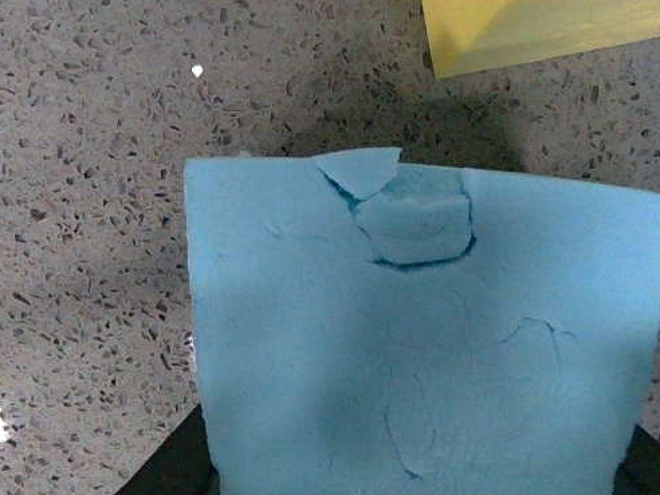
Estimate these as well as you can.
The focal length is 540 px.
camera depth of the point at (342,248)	0.065 m
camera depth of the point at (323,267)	0.065 m
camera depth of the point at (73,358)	0.130 m
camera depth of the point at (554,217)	0.063 m
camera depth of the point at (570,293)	0.065 m
